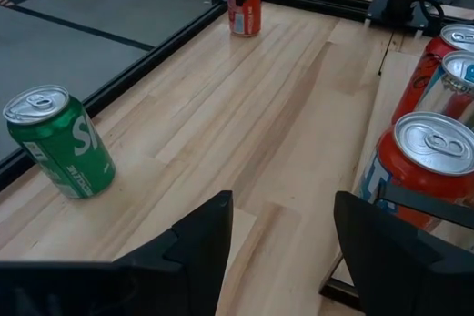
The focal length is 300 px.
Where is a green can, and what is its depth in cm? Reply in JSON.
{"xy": [50, 125], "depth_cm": 26.6}
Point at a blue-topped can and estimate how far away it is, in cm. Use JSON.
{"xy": [472, 84], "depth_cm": 21.0}
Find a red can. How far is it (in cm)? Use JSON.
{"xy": [428, 157], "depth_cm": 18.0}
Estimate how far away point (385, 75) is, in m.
0.446
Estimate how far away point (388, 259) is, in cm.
7.1
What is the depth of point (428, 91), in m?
0.242
